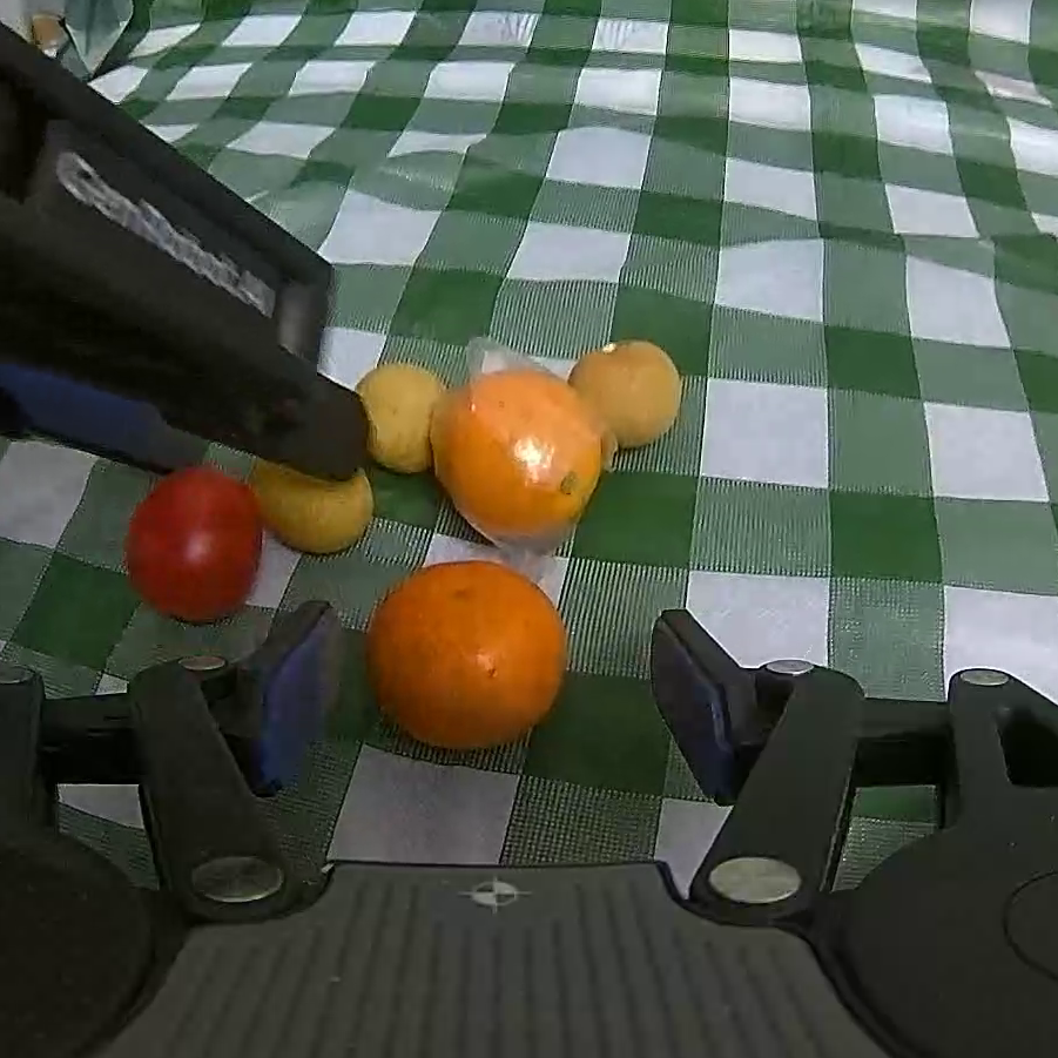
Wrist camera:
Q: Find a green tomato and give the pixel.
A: Can't see any green tomato
Q: Is a bare orange in the frame?
A: Yep
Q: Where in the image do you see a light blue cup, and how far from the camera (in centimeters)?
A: No light blue cup in view
Q: Find a tomato. Give the pixel, then the depth in centimeters.
A: (191, 543), 17.6 cm
